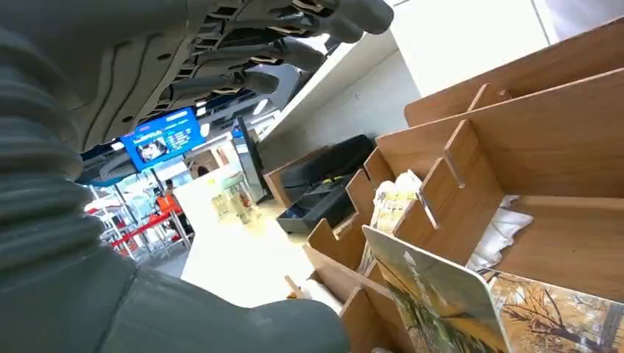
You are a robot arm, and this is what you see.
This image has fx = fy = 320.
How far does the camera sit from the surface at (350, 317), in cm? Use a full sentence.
The range from the camera to the surface at (350, 317) is 14.3 cm.
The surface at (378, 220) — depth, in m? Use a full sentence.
The z-distance from the camera to the surface at (378, 220) is 0.214 m.
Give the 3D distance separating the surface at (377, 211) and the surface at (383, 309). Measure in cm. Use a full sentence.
As the crow flies, the surface at (377, 211) to the surface at (383, 309) is 9.0 cm.
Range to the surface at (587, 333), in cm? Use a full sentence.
The estimated depth of the surface at (587, 333) from the camera is 10.2 cm.
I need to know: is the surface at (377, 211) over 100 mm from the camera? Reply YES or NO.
YES.
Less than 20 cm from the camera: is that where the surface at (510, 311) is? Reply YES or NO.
YES.
